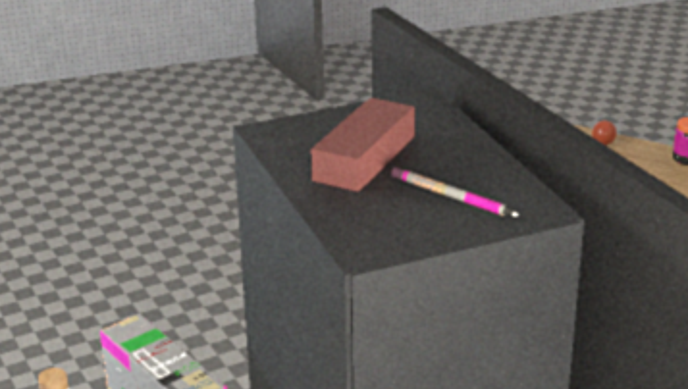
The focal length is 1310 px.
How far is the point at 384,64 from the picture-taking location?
1.587 meters

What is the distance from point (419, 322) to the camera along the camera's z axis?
1169 mm

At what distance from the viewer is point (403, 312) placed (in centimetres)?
115.7

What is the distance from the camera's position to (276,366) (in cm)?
140.0

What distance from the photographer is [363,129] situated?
1281 mm
